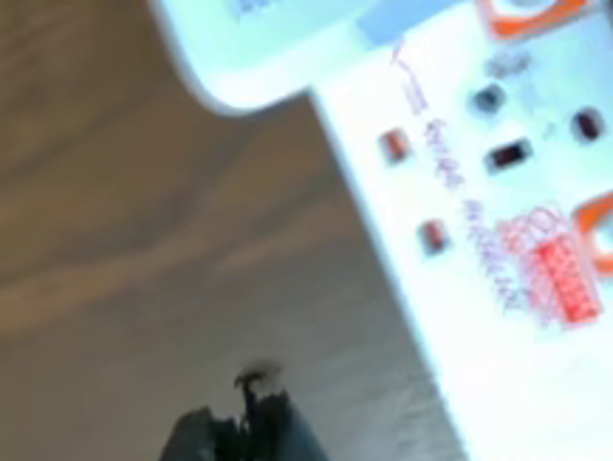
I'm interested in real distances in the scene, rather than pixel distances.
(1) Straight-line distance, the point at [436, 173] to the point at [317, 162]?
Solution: About 0.044 m apart.
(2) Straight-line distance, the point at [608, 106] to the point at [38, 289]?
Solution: About 0.178 m apart.
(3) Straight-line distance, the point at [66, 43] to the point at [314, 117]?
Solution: About 0.080 m apart.
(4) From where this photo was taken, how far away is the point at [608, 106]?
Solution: It's about 0.196 m away.
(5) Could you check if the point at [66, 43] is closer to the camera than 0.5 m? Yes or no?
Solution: Yes
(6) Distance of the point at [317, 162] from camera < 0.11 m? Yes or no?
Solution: No
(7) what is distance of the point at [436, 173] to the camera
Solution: About 0.207 m from the camera.
